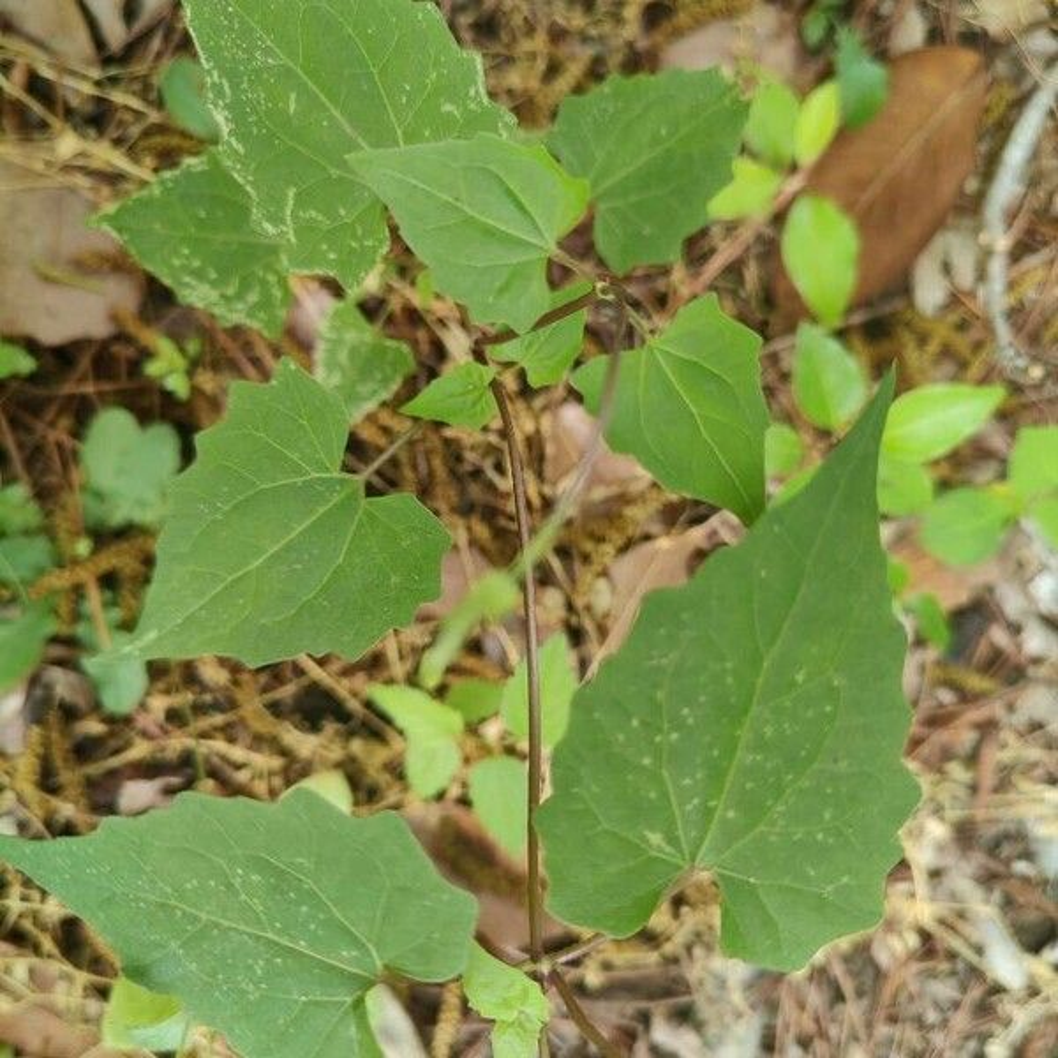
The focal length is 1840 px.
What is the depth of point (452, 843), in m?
0.312
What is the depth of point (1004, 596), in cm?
33.8
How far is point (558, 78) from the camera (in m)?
0.324
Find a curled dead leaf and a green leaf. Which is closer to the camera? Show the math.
Curled dead leaf: pixel (900, 170), depth ≈ 32.7 cm
Green leaf: pixel (746, 734), depth ≈ 22.5 cm
Comparison: 22.5 < 32.7
Closer: green leaf
